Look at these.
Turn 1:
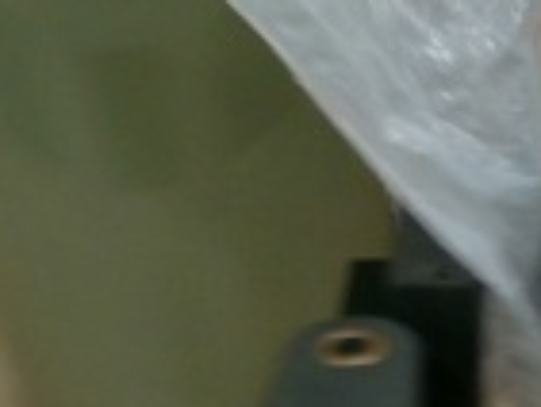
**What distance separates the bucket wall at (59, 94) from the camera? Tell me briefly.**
I'd say 13.9 centimeters.

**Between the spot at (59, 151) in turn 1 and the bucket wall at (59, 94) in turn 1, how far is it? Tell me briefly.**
Best guess: 1.1 centimeters.

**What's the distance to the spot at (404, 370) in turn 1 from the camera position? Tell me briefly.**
That's 6.8 centimeters.

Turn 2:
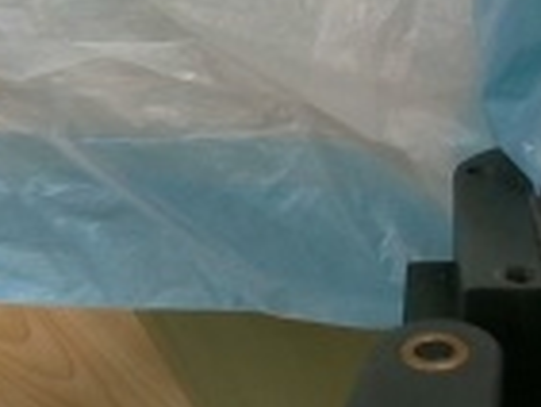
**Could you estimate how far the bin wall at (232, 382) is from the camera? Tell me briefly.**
It's about 24.7 centimeters away.

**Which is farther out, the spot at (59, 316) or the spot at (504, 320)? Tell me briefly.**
The farther one is the spot at (59, 316).

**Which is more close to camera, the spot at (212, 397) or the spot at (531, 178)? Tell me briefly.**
The spot at (531, 178) is the nearer one.

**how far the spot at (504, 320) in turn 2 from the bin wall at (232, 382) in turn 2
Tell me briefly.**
approx 17.7 centimeters

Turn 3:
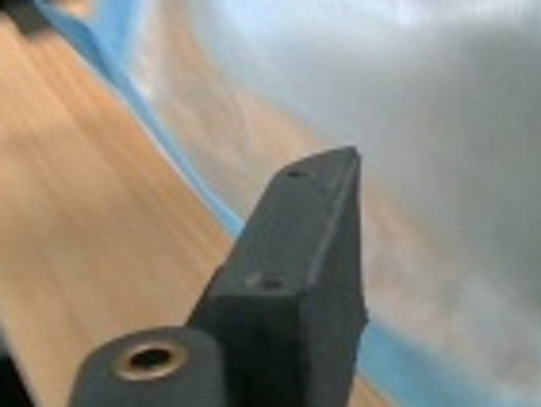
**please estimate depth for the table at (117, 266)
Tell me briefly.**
Roughly 32.3 centimeters from the viewpoint.

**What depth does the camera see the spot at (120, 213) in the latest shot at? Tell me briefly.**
Somewhere near 34.8 centimeters.

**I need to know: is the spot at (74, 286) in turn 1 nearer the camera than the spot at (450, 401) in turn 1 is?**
No

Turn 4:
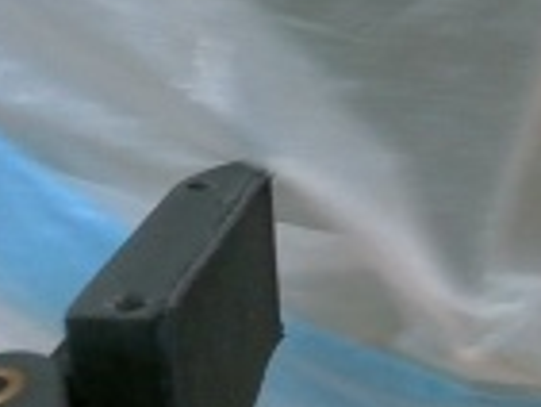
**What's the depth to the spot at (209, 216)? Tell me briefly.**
9.4 centimeters from the camera.

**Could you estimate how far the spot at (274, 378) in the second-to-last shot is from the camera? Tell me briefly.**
The depth is 7.8 centimeters.

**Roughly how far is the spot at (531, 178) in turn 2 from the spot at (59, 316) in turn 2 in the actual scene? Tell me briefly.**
Around 33.0 centimeters, point to point.

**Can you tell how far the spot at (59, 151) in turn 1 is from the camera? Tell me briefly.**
It's about 14.6 centimeters away.

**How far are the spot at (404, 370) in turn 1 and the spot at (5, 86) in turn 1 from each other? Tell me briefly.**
Close to 9.4 centimeters.

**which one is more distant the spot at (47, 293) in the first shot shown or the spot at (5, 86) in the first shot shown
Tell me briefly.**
The spot at (47, 293) in the first shot shown lies farther out.

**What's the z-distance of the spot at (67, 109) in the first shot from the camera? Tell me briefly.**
Approximately 14.1 centimeters.

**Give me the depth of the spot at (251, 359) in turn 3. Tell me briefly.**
7.8 centimeters.

